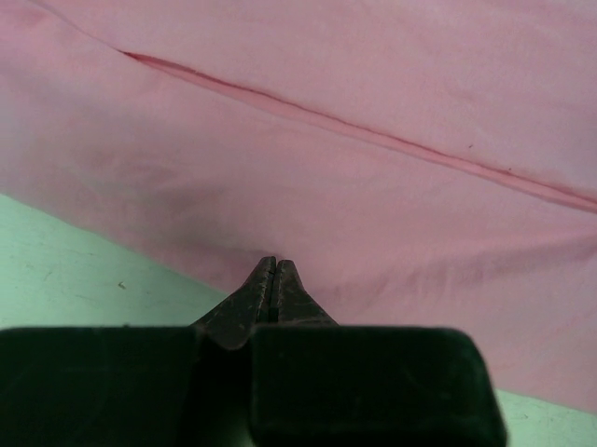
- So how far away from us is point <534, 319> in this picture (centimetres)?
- Looks like 16.9 centimetres.
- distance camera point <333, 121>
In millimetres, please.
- It's 165 millimetres away.
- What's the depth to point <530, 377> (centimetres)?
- Around 17.7 centimetres.
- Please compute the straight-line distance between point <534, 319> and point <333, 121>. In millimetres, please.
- Just about 132 millimetres.
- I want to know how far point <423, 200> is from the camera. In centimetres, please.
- Its depth is about 16.3 centimetres.
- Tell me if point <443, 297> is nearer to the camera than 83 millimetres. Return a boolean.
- false
